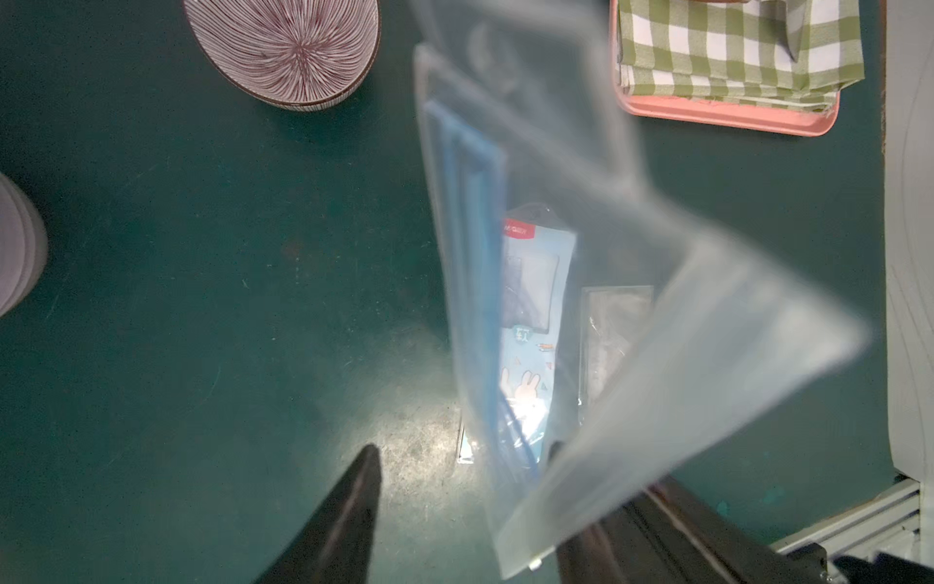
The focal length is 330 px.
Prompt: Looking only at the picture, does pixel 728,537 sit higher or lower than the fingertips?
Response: Lower.

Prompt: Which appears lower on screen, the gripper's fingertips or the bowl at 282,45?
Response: The gripper's fingertips.

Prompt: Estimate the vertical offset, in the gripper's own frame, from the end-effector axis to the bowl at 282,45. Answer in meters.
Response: Up: 0.122 m.

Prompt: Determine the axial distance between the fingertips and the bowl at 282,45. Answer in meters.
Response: 0.209 m.

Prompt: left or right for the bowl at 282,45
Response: Left.

